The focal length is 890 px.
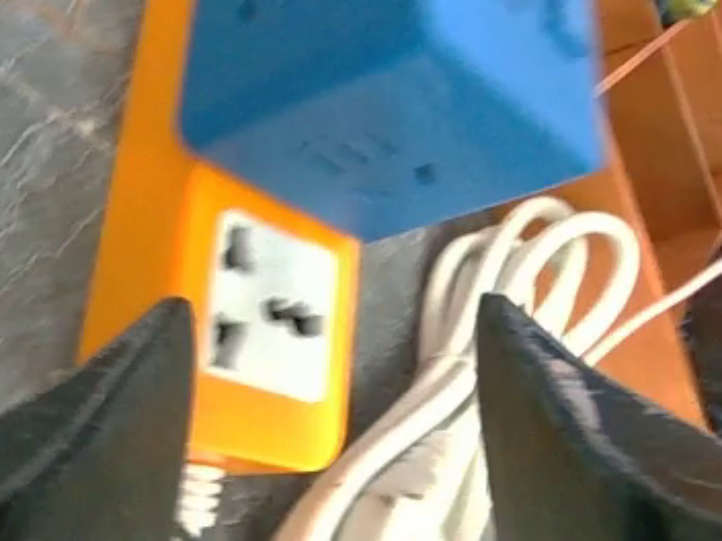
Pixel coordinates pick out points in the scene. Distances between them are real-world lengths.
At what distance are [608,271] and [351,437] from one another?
0.113 metres

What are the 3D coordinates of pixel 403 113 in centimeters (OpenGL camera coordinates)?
(0.7, 2.6, -14.8)

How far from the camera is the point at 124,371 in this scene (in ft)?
0.357

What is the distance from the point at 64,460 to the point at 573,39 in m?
0.126

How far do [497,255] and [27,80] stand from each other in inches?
5.84

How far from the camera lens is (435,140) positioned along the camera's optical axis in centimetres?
15.5

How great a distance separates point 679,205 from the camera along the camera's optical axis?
14.62 inches

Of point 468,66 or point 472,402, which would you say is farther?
point 472,402

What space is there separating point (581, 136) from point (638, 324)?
0.471 feet

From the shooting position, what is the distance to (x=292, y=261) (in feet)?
0.617

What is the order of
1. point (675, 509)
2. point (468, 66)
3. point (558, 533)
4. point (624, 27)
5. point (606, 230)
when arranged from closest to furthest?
point (675, 509) → point (558, 533) → point (468, 66) → point (606, 230) → point (624, 27)

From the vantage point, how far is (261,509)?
0.699ft

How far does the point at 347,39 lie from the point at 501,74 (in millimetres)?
26

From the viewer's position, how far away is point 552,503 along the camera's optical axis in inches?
3.73

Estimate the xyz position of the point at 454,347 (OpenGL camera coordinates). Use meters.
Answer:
(0.026, -0.021, -0.255)

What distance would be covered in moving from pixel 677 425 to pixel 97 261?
0.128m

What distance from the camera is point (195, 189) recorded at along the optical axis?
0.171m

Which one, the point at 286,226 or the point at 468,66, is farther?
the point at 286,226

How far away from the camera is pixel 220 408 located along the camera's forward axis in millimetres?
169

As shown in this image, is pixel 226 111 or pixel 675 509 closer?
pixel 675 509

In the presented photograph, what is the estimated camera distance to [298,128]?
154mm

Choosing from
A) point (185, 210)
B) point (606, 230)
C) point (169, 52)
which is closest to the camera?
point (185, 210)

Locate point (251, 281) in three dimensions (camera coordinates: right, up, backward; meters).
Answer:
(-0.022, -0.002, -0.178)
